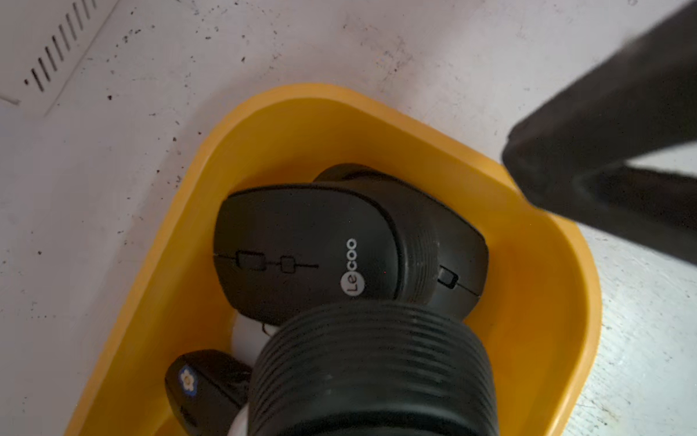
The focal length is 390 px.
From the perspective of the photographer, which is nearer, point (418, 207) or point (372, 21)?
point (418, 207)

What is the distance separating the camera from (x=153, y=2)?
0.235 meters

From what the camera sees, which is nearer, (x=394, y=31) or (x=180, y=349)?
(x=180, y=349)

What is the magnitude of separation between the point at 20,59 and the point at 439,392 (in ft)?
0.815

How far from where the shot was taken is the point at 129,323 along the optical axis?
149 mm

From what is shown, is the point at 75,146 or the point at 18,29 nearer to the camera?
the point at 18,29

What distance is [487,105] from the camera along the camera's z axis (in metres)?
0.209

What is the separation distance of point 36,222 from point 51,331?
0.192 feet

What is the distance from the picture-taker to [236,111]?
0.152 meters

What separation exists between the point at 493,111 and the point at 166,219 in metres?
0.164

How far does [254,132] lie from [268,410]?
10.9 centimetres

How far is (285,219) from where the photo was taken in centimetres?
15.7

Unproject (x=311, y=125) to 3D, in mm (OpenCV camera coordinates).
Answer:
(-15, -36, 170)

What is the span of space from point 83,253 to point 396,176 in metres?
0.181

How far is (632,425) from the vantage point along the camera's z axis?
18.6 centimetres

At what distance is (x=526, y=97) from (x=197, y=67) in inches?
7.04

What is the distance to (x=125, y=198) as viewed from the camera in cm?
22.7

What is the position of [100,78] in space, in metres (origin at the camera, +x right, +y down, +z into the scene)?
(-0.138, -0.072, 0.234)

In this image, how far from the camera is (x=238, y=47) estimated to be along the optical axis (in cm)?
22.8

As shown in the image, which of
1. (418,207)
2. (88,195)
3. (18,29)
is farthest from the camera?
(88,195)

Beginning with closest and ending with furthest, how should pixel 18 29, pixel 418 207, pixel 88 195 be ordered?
pixel 418 207
pixel 18 29
pixel 88 195

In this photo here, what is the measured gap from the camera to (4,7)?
0.192m

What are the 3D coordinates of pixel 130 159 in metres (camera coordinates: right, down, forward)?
(-0.121, -0.029, 0.228)
